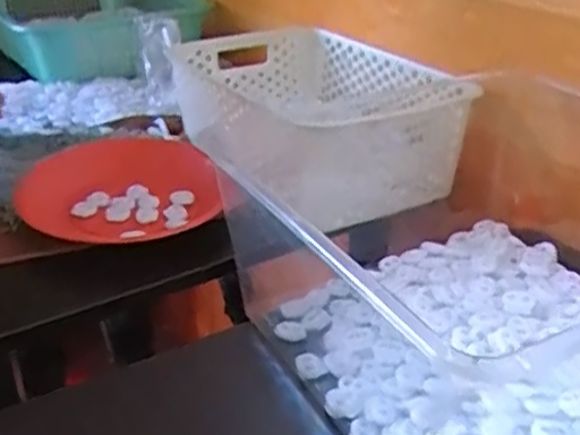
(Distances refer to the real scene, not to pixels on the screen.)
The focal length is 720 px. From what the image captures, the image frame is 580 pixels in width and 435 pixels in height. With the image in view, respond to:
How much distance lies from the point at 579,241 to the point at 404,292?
28.3 centimetres

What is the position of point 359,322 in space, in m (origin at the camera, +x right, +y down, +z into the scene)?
(0.051, 0.076, 0.523)

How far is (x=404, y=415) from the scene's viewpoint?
43.4cm

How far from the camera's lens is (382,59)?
838mm

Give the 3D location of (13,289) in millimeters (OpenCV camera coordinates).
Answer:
(-238, 62, 622)

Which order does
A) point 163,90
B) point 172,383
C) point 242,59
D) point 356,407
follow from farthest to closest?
point 163,90 > point 242,59 > point 172,383 > point 356,407

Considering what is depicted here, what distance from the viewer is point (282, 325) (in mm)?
530

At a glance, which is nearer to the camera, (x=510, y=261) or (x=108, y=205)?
(x=510, y=261)

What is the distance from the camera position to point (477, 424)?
16.75 inches

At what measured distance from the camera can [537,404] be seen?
433mm

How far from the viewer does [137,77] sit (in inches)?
42.49

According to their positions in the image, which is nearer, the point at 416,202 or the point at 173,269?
the point at 173,269

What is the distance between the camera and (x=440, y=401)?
0.44m

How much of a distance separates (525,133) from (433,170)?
0.11 m

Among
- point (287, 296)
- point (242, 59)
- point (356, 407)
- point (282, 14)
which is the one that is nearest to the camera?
point (356, 407)

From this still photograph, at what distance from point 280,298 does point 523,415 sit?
0.662 ft

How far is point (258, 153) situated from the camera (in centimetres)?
67.7

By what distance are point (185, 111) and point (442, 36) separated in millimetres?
446

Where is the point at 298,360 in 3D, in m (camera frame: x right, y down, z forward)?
(0.006, 0.098, 0.494)

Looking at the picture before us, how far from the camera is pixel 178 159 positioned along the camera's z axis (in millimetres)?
810

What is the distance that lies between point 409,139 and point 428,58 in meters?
0.52

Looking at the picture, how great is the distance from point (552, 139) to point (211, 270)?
31.0 centimetres

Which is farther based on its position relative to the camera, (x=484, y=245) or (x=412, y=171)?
(x=412, y=171)
